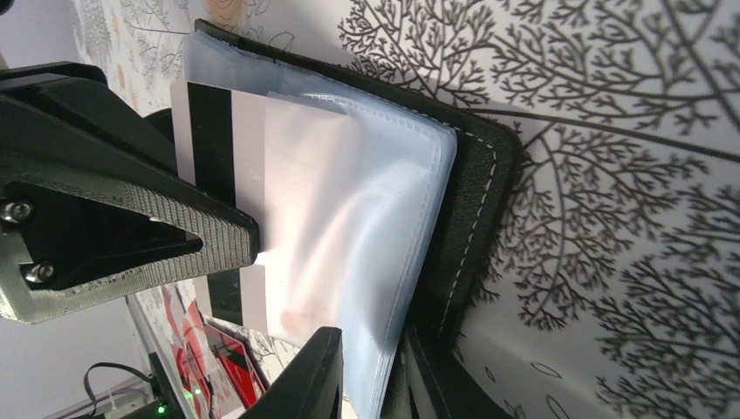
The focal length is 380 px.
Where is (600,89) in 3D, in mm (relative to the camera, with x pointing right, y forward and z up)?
(35, 56, 19)

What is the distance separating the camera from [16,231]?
104 millimetres

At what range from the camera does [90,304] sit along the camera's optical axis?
0.118 m

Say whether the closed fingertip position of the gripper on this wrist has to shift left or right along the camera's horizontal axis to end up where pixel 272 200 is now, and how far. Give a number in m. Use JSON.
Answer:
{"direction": "left", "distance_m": 0.031}

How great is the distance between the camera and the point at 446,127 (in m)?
0.077

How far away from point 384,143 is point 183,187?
62mm

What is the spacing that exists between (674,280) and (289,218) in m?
0.089

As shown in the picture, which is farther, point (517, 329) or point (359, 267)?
point (359, 267)

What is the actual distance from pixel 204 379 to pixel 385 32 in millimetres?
329

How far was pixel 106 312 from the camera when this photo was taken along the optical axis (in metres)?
0.700

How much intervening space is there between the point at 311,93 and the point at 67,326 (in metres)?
0.808

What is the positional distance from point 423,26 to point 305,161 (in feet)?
0.144

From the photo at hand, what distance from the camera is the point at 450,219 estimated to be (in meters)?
0.081

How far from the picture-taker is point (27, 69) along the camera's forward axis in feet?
0.432

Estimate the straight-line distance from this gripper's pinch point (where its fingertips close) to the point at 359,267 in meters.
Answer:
0.021

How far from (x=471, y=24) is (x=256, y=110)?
0.058 metres

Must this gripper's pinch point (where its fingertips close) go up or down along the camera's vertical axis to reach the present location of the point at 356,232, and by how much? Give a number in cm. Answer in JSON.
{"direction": "up", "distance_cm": 2.9}

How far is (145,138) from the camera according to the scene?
11.7 centimetres

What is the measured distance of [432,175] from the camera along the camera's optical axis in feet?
0.254

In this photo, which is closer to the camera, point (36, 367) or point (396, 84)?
point (396, 84)

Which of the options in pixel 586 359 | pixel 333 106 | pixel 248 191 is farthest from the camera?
pixel 248 191

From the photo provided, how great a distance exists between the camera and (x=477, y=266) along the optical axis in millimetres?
80

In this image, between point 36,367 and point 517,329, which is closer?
point 517,329

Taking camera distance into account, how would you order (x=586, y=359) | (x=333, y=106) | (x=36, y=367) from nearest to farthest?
(x=586, y=359) < (x=333, y=106) < (x=36, y=367)

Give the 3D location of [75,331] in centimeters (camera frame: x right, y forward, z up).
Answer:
(-54.0, 67.5, -21.6)

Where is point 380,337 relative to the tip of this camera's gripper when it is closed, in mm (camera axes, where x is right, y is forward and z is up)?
(0, 5, 1)

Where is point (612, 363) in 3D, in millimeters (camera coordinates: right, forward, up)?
(41, 64, -26)
